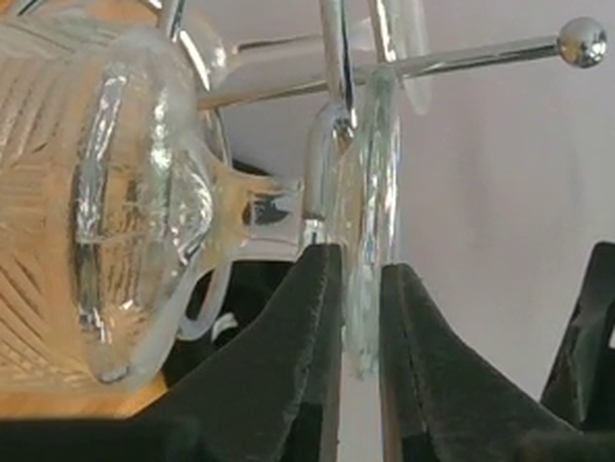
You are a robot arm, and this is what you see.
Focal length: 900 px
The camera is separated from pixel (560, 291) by 66.9cm.
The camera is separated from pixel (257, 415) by 8.2cm.
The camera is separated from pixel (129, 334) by 15.7cm.
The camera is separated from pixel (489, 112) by 62.2cm.
